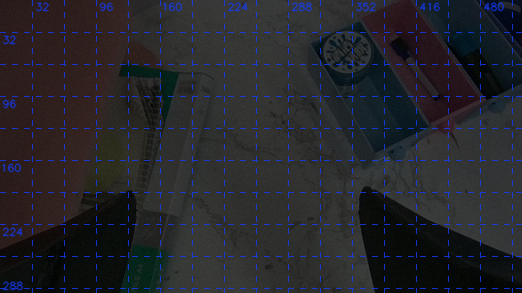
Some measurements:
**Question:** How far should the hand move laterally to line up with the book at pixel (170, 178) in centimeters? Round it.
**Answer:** 9 cm left

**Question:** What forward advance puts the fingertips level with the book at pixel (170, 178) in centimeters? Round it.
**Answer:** about 19 cm

